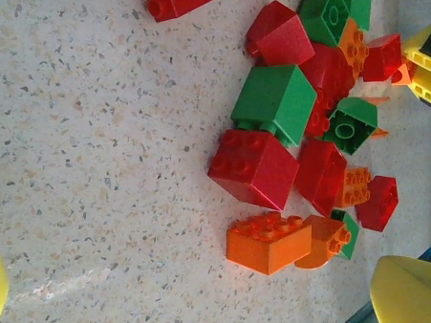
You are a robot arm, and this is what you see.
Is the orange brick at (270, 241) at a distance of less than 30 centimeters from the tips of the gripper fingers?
yes
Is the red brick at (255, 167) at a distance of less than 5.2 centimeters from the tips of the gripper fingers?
no
